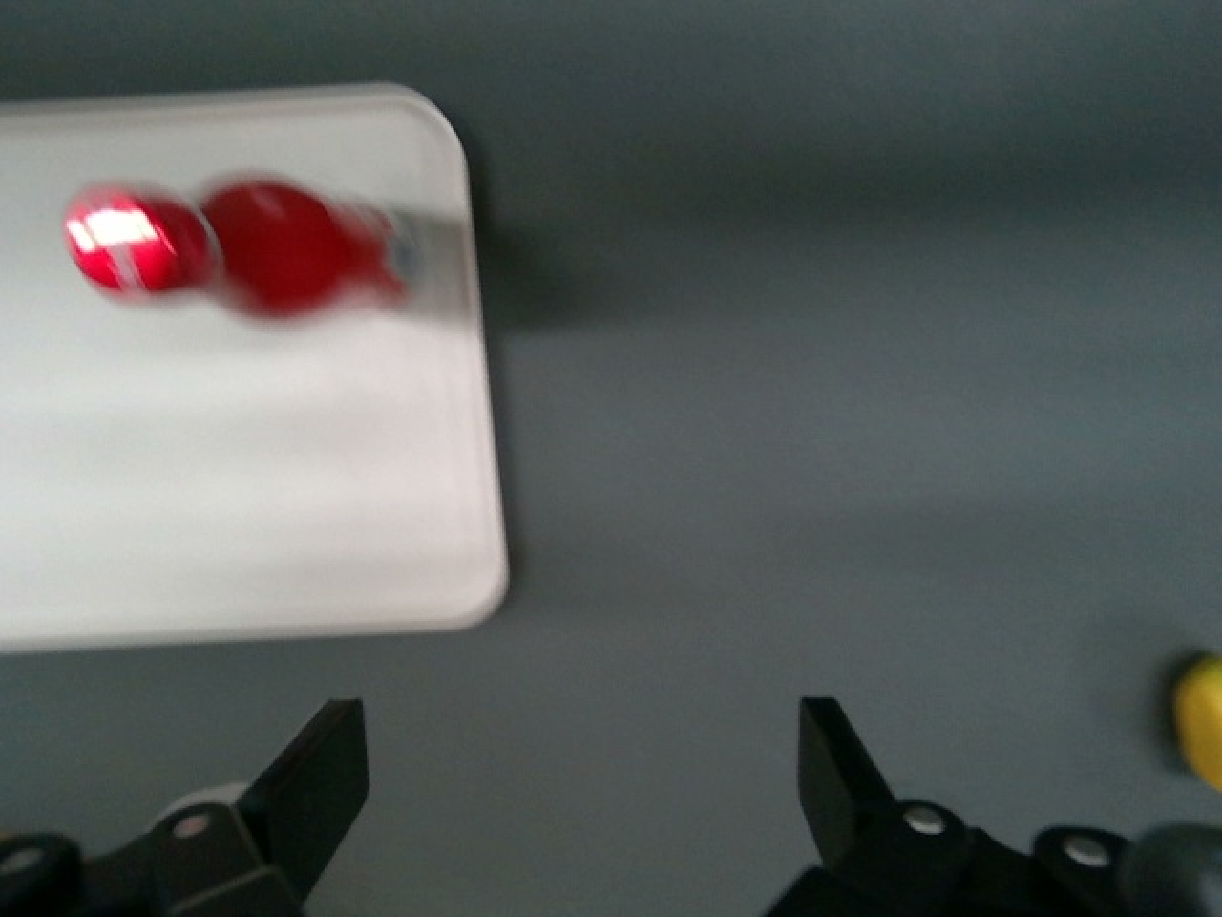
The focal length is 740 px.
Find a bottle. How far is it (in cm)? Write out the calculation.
Position in the image: (277, 249)
Edges: (237, 182), (237, 308)
Apparent size = 308 - 182 = 126 px
True size: about 3.9 cm
Depth = focal length * true size / apparent size = 740 * 3.9 / 126 = 22.9 cm
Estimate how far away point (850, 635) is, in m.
0.41
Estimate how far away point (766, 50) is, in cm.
33.8
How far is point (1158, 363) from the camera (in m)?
0.38
